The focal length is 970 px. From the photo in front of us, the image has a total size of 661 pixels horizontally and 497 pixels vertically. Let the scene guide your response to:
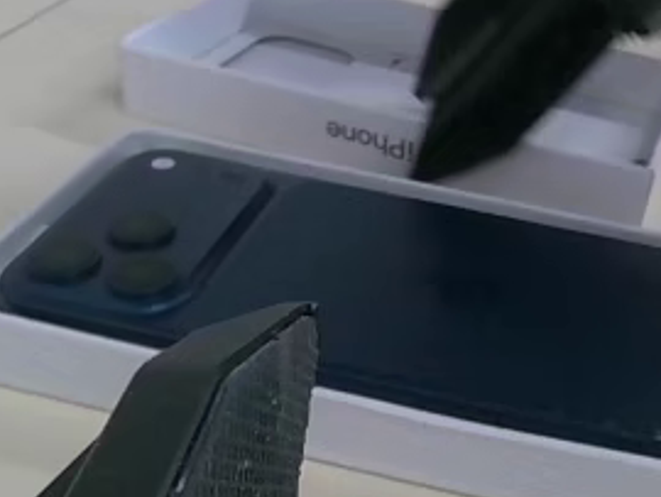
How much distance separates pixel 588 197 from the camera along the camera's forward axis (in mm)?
291

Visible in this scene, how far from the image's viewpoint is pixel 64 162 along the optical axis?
0.318 meters

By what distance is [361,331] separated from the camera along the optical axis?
0.713 ft

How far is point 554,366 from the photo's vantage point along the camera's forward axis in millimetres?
208

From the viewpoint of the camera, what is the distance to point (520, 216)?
10.25 inches

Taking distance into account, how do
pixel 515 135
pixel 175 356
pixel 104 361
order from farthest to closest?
pixel 515 135 → pixel 104 361 → pixel 175 356

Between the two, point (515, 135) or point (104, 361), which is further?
point (515, 135)

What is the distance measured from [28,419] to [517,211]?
0.429ft

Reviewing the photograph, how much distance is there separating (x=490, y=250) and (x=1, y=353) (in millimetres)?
116

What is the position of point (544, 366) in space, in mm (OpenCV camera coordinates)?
(47, 26, 208)

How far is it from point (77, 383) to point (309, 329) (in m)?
0.131

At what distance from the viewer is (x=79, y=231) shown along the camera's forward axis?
9.67 inches

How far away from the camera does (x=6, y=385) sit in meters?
0.230

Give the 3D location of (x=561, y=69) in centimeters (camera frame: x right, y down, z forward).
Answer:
(6.4, -5.0, 26.1)

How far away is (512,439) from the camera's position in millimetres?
191

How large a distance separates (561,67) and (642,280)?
0.212ft

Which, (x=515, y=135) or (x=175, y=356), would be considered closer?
(x=175, y=356)

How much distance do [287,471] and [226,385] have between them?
20 mm

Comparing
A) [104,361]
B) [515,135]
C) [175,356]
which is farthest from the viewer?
[515,135]

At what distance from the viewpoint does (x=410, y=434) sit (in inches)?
7.78

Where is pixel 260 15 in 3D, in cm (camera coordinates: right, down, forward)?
(-2.8, -9.7, 41.1)
